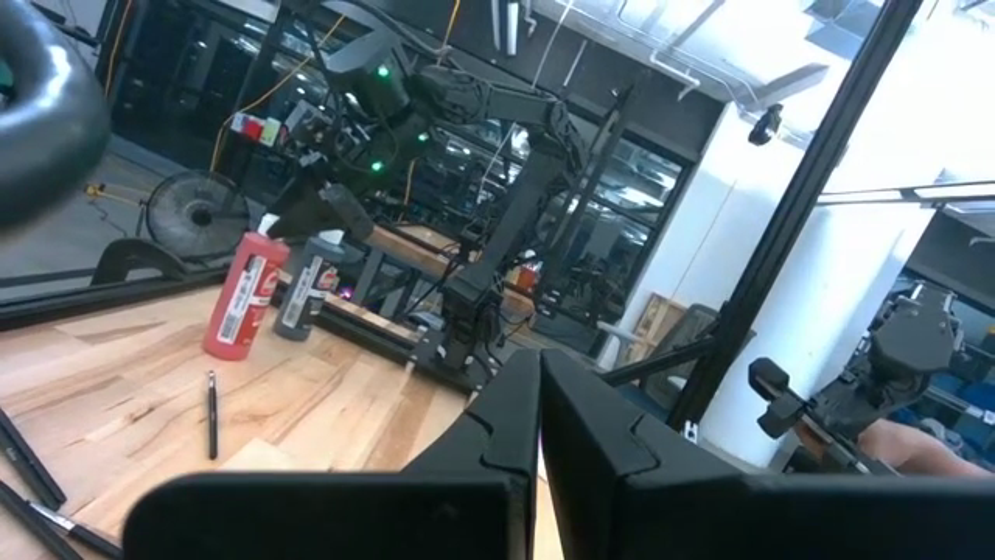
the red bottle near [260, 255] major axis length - 6 in
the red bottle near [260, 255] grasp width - 2 in
